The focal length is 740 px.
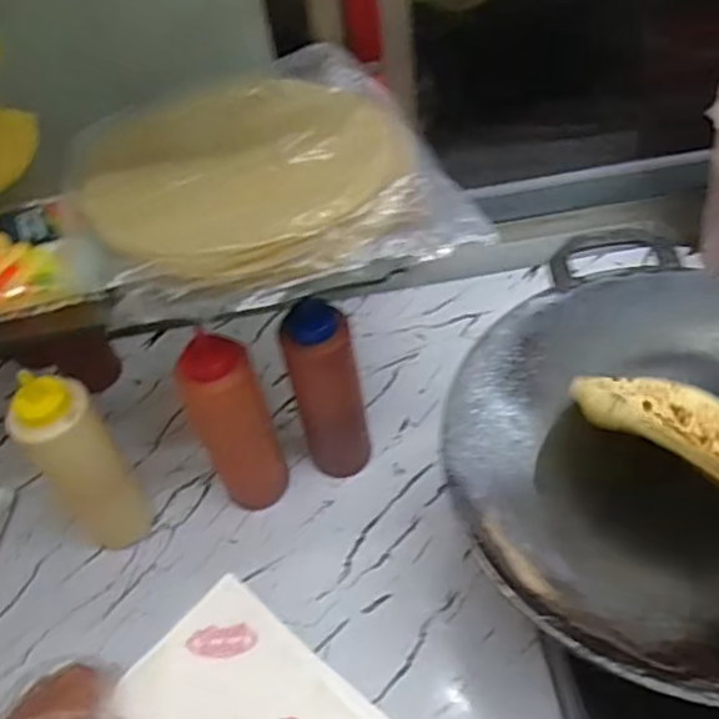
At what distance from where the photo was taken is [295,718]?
554 mm

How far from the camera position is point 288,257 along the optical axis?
461 millimetres

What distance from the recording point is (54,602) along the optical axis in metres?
0.657

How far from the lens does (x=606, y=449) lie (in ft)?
1.748

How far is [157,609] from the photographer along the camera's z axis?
63.3 centimetres

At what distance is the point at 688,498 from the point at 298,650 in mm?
315

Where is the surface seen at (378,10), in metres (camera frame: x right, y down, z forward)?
(0.017, -0.304, 0.649)

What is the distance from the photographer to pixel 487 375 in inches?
22.57

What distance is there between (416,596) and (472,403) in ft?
0.565

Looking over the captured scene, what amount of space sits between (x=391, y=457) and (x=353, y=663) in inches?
7.64

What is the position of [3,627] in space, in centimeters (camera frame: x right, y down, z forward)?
(-30.8, 23.1, 64.3)

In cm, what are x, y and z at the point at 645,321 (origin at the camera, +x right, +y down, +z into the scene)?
(22.8, -3.0, 59.2)

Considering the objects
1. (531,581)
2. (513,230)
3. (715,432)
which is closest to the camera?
(531,581)

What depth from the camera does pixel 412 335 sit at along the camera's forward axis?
2.619 feet

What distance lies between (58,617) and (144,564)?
3.27 inches

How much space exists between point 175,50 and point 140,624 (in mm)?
491

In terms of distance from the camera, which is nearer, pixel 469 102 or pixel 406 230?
pixel 406 230

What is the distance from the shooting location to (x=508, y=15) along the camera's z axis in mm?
862

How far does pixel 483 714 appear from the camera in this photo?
54.5 cm

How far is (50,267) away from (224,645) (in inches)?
12.58

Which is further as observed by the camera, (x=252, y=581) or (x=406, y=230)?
(x=252, y=581)

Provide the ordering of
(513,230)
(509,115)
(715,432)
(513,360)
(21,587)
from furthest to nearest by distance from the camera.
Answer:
(509,115)
(513,230)
(21,587)
(513,360)
(715,432)

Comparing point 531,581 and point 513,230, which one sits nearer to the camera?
point 531,581
